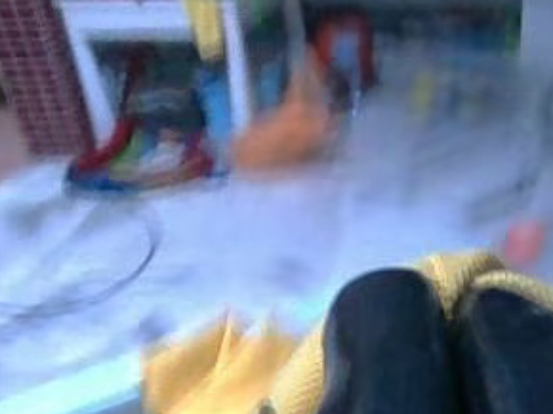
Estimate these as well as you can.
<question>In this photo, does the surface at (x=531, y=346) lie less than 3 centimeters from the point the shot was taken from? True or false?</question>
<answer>false</answer>
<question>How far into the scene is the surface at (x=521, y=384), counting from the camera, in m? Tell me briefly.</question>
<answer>The distance between the lens and the surface at (x=521, y=384) is 0.066 meters.</answer>
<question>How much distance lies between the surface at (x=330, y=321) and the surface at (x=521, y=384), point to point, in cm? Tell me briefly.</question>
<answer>The distance separating the surface at (x=330, y=321) and the surface at (x=521, y=384) is roughly 2.9 centimeters.</answer>
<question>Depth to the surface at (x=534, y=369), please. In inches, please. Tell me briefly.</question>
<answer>The z-distance from the camera to the surface at (x=534, y=369) is 2.7 inches.</answer>
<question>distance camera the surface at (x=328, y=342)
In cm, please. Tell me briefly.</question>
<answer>The surface at (x=328, y=342) sits 8.6 centimeters from the camera.</answer>
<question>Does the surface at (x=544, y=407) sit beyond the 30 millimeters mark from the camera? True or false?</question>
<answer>true</answer>
